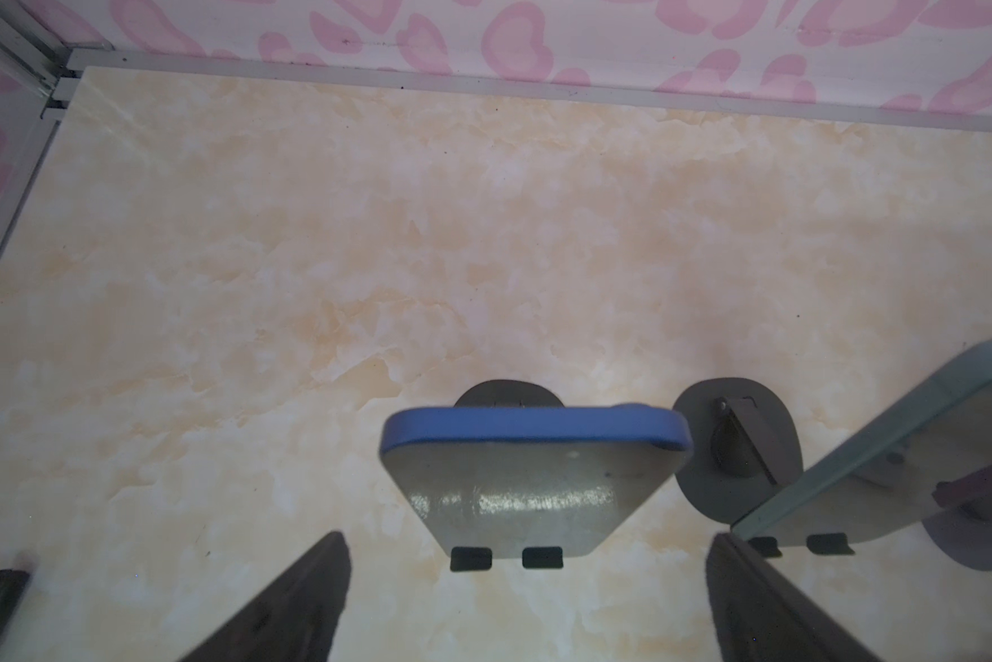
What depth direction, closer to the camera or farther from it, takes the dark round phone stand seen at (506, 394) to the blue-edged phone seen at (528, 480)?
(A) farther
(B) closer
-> (B)
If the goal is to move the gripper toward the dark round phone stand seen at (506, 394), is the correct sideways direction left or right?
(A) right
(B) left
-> (B)
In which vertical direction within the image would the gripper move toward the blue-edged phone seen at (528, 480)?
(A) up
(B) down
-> (A)
